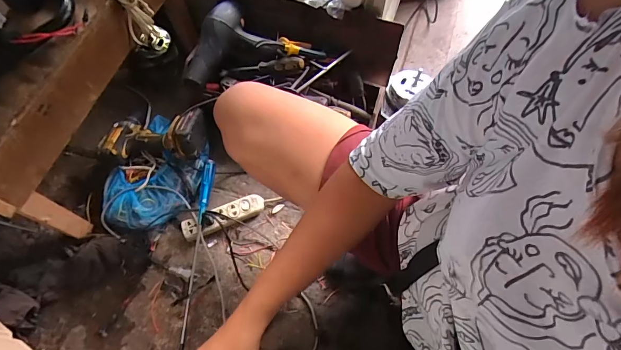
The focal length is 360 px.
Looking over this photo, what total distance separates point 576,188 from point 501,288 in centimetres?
8.5

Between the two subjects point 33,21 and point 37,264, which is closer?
point 33,21

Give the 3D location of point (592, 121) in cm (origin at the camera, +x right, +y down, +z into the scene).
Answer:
(15.4, -2.9, 19.3)

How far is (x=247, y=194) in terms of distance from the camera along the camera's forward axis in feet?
2.79

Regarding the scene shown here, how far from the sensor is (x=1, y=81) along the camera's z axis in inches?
23.66

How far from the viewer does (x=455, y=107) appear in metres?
0.28

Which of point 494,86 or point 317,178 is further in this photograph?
point 317,178

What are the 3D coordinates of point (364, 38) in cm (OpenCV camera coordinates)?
(12.1, -30.4, 80.3)

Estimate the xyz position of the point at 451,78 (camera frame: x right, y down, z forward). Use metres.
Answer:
(0.113, -0.077, 0.286)

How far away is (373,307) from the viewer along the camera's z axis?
0.72 m

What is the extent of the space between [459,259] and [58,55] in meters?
0.69

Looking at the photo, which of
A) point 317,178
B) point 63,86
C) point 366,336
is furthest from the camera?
point 366,336

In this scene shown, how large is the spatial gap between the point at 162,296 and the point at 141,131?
37.4 centimetres

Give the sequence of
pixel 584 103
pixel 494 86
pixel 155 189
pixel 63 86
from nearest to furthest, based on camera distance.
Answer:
1. pixel 584 103
2. pixel 494 86
3. pixel 63 86
4. pixel 155 189

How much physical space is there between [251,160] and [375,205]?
23.7 centimetres

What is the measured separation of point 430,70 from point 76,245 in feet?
3.19

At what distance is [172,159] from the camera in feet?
2.69

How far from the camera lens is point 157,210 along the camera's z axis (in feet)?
2.66

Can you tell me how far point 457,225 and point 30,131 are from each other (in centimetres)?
64.8

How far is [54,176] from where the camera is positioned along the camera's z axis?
0.90 metres

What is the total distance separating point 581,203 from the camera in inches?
8.07

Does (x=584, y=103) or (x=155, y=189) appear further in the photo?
(x=155, y=189)

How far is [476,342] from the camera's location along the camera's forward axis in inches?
12.15
